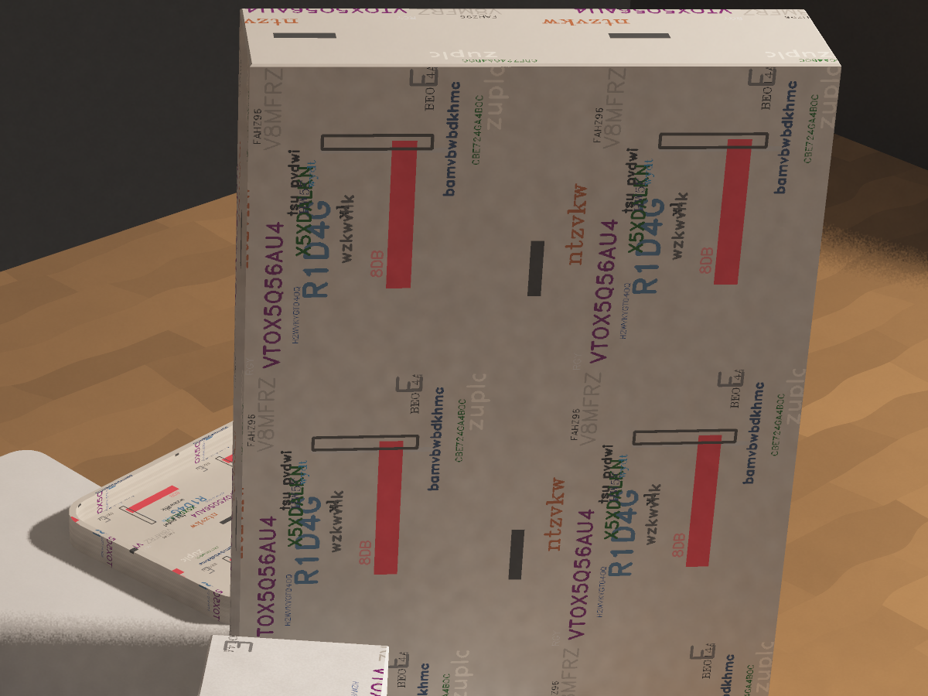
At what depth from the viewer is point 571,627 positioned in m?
1.087

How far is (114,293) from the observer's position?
1.431 meters

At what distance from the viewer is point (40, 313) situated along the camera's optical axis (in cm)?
140.7

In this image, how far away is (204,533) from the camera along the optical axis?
1.222 m

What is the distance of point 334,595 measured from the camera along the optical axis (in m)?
1.067

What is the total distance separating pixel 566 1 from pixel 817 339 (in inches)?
92.72

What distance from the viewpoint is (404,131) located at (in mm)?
987

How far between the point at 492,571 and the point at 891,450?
0.317 metres

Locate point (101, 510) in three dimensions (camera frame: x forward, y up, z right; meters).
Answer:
(1.233, -0.068, -0.152)

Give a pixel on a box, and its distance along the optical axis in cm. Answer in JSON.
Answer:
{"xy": [525, 339], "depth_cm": 102.9}

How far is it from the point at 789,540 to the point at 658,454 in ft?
0.690

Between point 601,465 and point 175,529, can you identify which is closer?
point 601,465

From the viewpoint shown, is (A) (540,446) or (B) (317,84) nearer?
(B) (317,84)

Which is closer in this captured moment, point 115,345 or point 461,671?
point 461,671

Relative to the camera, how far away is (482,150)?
3.261ft

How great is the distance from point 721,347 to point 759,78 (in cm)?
10.3

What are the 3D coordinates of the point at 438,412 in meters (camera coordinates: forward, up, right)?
(1.038, -0.023, -0.009)

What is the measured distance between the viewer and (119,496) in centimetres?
124.0
